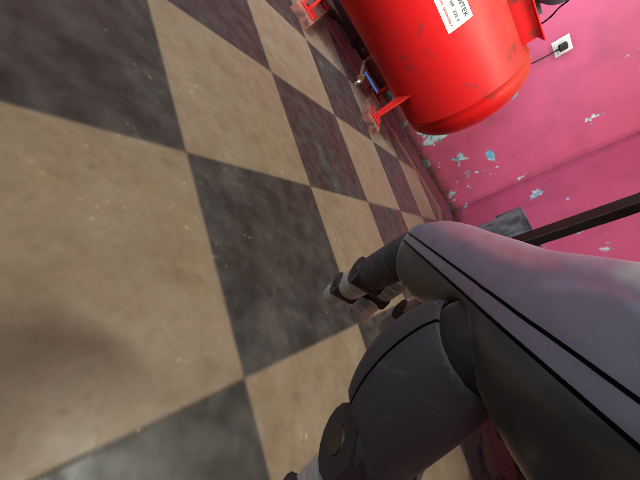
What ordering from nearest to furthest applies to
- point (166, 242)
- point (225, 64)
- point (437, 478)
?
point (166, 242) → point (225, 64) → point (437, 478)

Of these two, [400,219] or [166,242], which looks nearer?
[166,242]

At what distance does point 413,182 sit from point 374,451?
176.6 cm

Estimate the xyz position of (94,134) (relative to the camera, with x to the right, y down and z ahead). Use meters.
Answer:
(-0.260, -0.121, 0.368)

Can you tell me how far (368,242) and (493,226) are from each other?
0.955m

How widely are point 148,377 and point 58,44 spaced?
39.5 cm

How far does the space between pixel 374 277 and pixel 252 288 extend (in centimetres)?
35.3

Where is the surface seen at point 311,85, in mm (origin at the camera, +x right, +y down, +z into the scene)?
(-27, -494, 1021)

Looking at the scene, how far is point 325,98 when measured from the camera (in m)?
1.083

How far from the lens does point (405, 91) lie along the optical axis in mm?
1322

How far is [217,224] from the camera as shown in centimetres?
46.7

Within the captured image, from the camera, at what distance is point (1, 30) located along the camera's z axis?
33.0 centimetres

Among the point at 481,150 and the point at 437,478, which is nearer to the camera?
the point at 437,478

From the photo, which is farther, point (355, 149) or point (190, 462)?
point (355, 149)

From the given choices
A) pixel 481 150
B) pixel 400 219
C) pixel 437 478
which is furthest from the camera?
pixel 481 150

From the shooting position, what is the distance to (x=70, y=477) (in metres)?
0.245

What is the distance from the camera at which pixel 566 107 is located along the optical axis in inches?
74.43

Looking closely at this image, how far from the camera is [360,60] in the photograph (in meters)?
1.857

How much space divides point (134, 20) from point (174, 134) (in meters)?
0.198

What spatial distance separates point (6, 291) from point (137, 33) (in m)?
0.424

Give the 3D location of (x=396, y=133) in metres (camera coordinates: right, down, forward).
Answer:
(0.452, -0.629, 1.885)

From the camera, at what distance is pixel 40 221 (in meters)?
0.293

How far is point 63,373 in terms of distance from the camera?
0.265m
